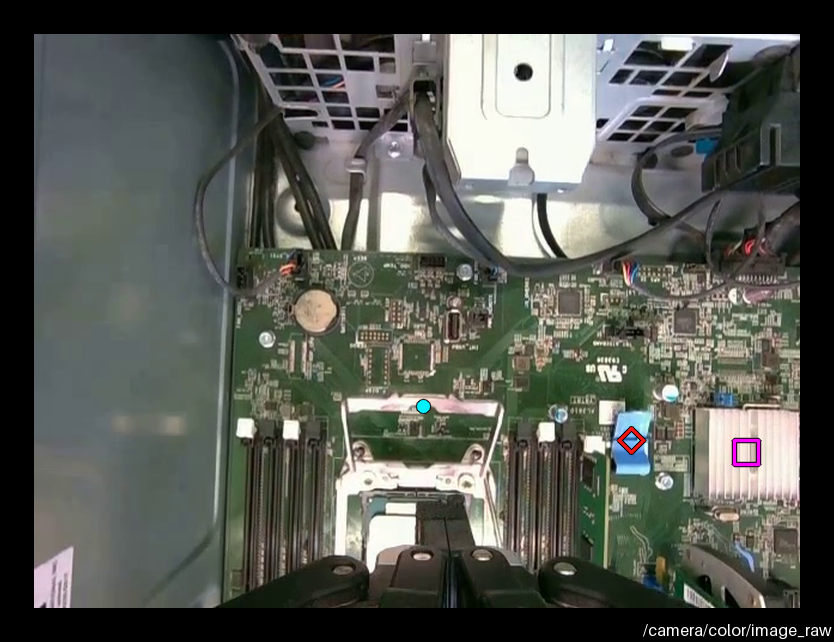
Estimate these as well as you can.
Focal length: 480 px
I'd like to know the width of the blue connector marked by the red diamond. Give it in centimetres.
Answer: 1.8 cm.
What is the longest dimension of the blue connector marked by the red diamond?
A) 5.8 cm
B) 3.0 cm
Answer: B
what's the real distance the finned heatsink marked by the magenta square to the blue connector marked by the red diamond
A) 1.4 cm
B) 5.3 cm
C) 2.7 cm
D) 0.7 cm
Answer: B
